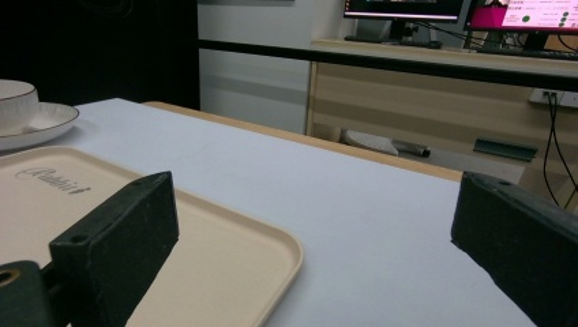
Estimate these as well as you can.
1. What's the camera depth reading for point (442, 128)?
1.24 metres
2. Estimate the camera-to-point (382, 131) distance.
1.36 metres
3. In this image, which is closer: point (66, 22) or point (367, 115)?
point (66, 22)
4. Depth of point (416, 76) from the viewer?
1.20 metres
